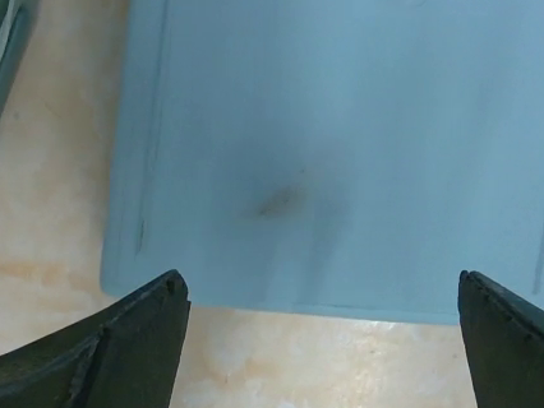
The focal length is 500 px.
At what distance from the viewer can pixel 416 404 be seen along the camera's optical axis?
0.288 metres

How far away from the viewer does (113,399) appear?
0.330 feet

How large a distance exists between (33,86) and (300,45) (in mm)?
142

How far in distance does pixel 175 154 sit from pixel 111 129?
0.093 metres

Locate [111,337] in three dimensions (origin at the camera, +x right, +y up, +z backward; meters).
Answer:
(-0.031, -0.026, -0.100)

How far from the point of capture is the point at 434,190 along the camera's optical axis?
189 millimetres

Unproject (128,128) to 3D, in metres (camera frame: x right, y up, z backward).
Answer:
(-0.048, 0.025, -0.174)

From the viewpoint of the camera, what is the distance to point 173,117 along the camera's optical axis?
0.573 ft

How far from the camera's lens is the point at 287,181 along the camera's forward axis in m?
0.182

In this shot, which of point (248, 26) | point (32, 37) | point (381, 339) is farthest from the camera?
point (381, 339)

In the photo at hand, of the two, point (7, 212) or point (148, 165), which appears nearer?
point (148, 165)

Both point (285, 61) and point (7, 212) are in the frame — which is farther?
point (7, 212)

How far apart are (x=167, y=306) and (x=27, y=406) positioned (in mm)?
60

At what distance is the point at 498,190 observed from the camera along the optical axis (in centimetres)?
19.3

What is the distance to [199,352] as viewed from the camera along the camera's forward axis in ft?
0.883

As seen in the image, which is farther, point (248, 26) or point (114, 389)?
point (248, 26)

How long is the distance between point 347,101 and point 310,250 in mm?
56

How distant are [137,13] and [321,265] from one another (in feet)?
0.354

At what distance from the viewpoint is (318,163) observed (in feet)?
0.598

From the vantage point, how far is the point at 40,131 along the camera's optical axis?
251 mm

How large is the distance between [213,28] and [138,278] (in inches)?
3.57

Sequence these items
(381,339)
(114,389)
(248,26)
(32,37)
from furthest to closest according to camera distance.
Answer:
(381,339) → (32,37) → (248,26) → (114,389)

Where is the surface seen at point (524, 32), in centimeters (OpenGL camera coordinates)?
(9.8, 6.7, -18.8)
